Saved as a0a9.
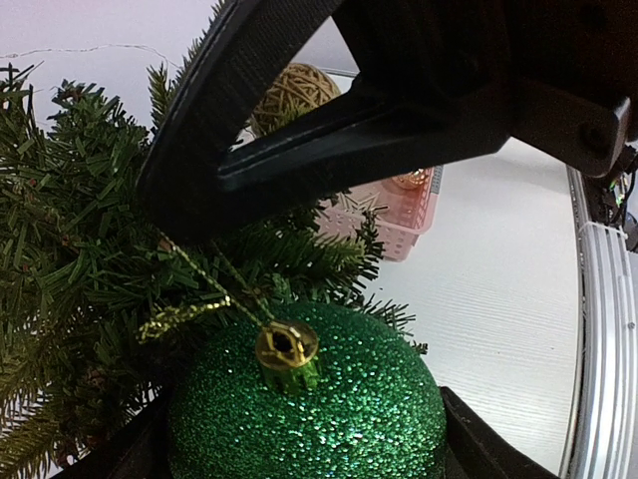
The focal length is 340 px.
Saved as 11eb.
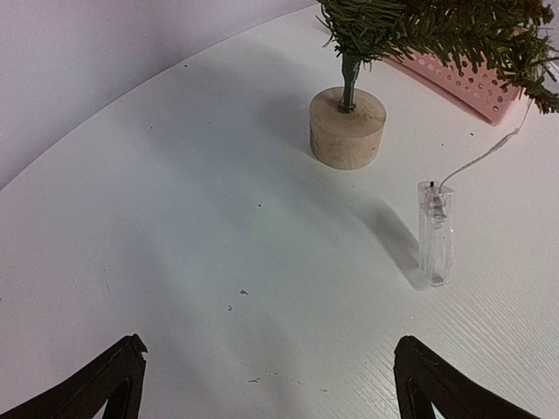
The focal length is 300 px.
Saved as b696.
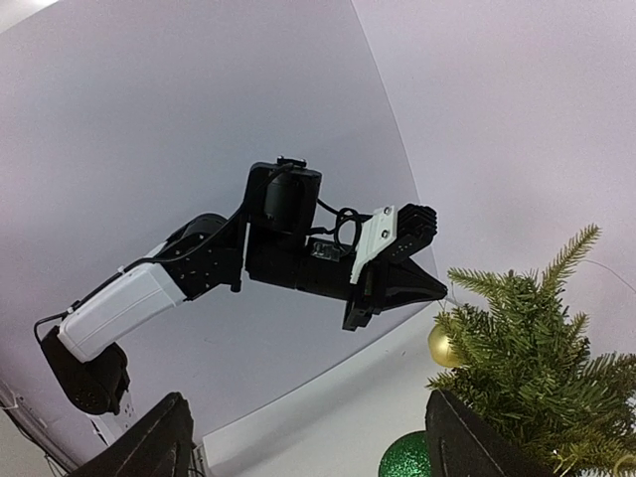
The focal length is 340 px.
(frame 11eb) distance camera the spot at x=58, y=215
30.1 centimeters
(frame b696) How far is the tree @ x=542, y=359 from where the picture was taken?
20.0 centimeters
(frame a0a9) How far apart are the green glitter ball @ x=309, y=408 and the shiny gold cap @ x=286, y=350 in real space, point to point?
1.4 centimeters
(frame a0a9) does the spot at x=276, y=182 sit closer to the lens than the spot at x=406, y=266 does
yes
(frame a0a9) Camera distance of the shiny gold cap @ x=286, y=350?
6.3 centimeters
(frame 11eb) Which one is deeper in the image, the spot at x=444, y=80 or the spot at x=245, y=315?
the spot at x=444, y=80
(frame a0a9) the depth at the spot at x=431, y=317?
39.3 centimeters
